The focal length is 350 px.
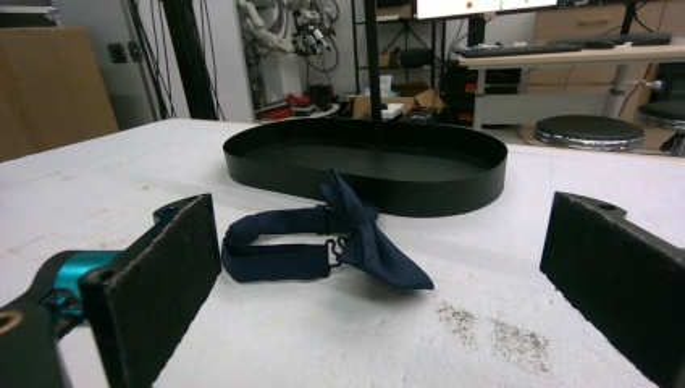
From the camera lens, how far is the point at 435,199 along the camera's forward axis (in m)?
0.261

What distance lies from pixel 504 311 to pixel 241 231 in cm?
16.6

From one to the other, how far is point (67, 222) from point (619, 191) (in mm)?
468

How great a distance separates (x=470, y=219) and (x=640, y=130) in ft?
3.919

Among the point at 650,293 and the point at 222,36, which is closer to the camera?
the point at 650,293

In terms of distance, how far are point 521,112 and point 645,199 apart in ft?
5.886

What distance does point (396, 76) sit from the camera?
335.1 cm

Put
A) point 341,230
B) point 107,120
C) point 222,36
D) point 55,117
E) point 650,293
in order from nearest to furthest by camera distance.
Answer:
point 650,293
point 341,230
point 55,117
point 107,120
point 222,36

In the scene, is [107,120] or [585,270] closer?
[585,270]

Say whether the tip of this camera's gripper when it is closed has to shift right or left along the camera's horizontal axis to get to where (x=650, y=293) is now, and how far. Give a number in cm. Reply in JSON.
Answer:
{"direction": "right", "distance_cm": 4.8}

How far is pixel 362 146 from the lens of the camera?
0.425 meters

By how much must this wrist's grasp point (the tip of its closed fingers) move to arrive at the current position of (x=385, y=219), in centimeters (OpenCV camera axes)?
(2.5, 1.3, 15.9)

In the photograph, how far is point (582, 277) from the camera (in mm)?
80

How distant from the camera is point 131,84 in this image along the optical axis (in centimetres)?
205.4

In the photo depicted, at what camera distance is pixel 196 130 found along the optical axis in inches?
23.71

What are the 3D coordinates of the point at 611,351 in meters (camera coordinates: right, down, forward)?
(0.116, 0.068, 0.151)

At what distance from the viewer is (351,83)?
324.0 cm

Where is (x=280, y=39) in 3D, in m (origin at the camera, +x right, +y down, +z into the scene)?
(-0.476, -1.188, 2.703)

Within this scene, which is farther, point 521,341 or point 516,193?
point 516,193

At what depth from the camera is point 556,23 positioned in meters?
1.994

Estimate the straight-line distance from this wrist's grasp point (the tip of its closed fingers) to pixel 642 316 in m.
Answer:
0.069

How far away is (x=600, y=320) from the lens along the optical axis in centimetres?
7.6

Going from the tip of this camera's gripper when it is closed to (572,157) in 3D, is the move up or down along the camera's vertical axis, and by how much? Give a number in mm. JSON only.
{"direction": "up", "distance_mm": 43}

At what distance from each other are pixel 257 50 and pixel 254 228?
2.837 metres

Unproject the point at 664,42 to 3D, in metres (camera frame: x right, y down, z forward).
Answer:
(1.198, -0.559, 1.299)

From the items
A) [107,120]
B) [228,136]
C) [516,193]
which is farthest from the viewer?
[107,120]

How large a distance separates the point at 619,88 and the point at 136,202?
1884mm
